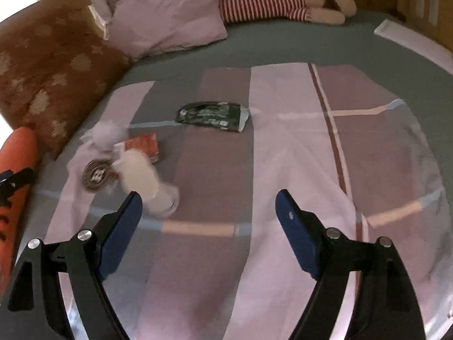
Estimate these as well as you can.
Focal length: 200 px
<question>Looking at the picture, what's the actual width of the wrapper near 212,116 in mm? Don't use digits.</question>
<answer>forty-seven millimetres</answer>
